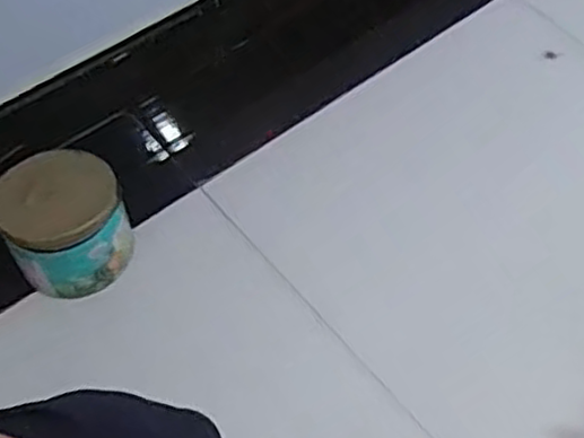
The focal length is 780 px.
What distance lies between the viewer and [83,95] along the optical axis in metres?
0.987

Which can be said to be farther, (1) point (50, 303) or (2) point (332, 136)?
(2) point (332, 136)

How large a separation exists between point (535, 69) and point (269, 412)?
60.7 centimetres

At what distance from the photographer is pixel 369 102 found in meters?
1.082

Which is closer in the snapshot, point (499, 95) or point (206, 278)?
point (206, 278)

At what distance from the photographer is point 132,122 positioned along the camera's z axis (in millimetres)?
1068

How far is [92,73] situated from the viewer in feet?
3.194

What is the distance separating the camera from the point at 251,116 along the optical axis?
1.217 meters

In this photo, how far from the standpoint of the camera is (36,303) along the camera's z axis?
930 millimetres

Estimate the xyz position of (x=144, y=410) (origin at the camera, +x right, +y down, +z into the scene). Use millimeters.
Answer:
(-87, 113, 462)

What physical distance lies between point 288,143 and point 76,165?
0.290 m

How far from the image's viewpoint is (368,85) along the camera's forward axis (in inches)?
42.97

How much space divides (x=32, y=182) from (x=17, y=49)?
0.465ft

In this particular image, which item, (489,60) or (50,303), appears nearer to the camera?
(50,303)

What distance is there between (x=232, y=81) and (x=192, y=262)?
311 mm

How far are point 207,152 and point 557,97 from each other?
1.708ft

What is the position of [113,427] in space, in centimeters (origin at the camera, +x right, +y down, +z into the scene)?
(-10.4, 12.2, 46.0)

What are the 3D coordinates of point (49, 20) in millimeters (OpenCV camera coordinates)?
(-252, -206, 821)

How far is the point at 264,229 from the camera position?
1020 millimetres

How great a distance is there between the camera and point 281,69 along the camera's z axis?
119.0cm

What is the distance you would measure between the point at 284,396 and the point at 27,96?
0.475 metres
